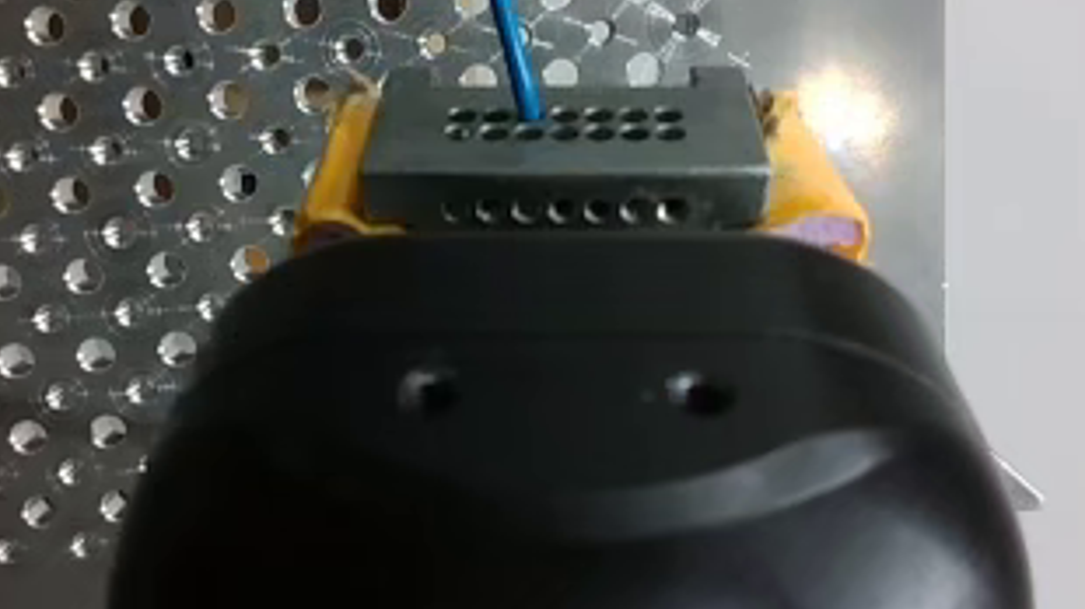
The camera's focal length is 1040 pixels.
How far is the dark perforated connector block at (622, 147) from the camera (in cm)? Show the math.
Real size ~ 4.6 cm
Opposite edges: (368, 151), (760, 146)
Apparent size = sqrt((760 - 368)**2 + (151 - 146)**2) = 392 px
Distance = focal length * real size / apparent size = 1040 * 4.6 / 392 = 12.2 cm
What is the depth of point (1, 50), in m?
0.25
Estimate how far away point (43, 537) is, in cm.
26.9
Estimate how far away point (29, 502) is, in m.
0.27
